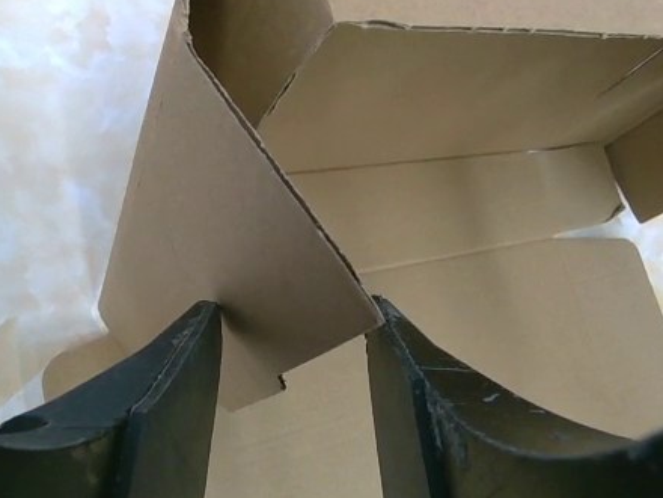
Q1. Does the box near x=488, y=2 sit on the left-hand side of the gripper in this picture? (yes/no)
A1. no

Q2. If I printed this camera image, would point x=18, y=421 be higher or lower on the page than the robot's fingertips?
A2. lower

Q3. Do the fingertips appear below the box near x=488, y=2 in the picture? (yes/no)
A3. yes

